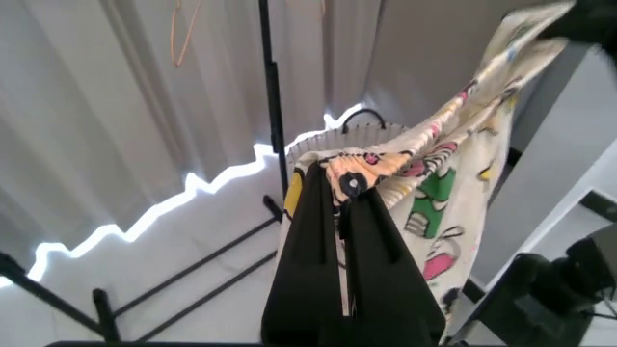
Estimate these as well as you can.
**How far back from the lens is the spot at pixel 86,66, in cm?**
94.6 cm

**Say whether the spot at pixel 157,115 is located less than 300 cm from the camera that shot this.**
Yep

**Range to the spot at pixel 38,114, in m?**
0.949 m

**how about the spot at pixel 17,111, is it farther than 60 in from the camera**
Nope

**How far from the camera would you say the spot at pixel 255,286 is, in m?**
1.177 m

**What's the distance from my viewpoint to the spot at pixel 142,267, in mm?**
1232 mm

